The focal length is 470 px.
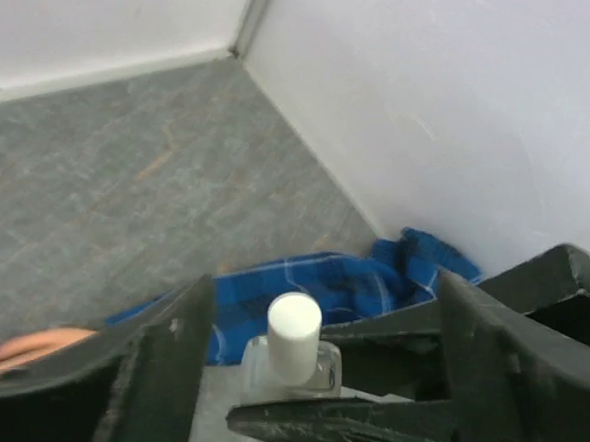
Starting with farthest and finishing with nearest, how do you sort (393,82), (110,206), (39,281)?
(393,82)
(110,206)
(39,281)

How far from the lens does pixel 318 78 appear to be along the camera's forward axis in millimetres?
790

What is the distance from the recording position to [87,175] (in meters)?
0.615

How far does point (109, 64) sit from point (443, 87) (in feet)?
1.619

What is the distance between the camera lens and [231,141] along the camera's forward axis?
0.744 metres

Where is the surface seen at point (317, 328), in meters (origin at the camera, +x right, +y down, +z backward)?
(0.007, 0.031, -0.134)

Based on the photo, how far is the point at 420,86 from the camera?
67.0 cm

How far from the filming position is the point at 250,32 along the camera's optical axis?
84.8 centimetres

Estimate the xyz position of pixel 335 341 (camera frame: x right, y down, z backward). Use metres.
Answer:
(0.015, 0.044, -0.169)

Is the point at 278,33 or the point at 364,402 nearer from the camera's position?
the point at 364,402

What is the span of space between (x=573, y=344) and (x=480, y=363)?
0.022 meters

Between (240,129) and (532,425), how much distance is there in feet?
2.372

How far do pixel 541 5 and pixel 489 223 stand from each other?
298 millimetres

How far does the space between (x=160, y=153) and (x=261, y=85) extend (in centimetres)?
25.6

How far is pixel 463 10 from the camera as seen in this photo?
58.8 cm

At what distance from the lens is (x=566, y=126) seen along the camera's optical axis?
0.553m

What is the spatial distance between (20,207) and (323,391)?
0.523 meters

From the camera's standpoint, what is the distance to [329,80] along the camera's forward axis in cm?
77.8

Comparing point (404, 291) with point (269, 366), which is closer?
point (269, 366)

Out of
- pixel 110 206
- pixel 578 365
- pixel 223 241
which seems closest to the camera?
pixel 578 365

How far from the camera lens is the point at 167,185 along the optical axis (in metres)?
0.655

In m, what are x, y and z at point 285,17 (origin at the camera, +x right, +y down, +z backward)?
(-0.015, -0.342, -0.789)

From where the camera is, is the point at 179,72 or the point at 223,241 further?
the point at 179,72
